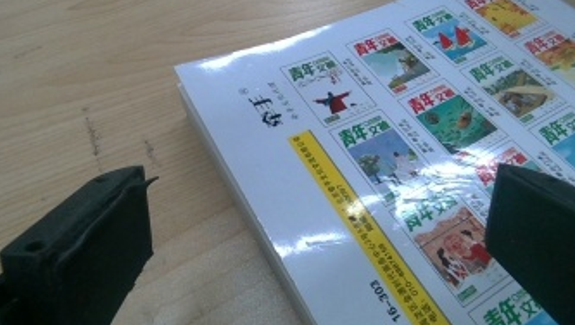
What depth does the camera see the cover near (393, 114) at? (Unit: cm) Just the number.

14.6

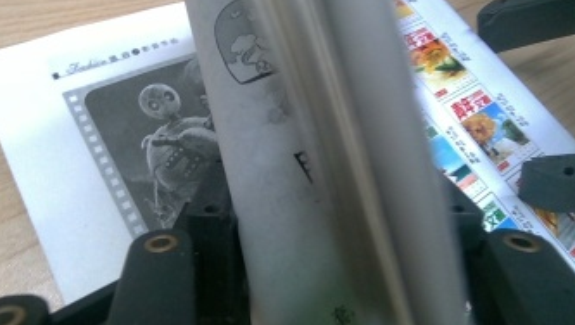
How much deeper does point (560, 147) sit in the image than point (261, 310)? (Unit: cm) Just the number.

7.2

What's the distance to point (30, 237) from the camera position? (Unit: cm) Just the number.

10.9

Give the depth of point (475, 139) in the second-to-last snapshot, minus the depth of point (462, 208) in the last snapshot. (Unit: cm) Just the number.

6.3

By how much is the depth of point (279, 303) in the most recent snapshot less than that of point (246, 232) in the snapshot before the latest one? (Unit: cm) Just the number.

6.1

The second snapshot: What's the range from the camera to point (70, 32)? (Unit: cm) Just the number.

14.0

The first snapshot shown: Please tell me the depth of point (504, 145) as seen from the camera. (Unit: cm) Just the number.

14.0

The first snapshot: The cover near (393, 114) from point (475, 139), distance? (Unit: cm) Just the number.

3.1

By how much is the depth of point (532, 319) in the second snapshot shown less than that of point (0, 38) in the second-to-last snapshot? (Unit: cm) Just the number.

14.5

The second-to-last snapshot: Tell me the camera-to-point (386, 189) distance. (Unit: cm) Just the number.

12.9

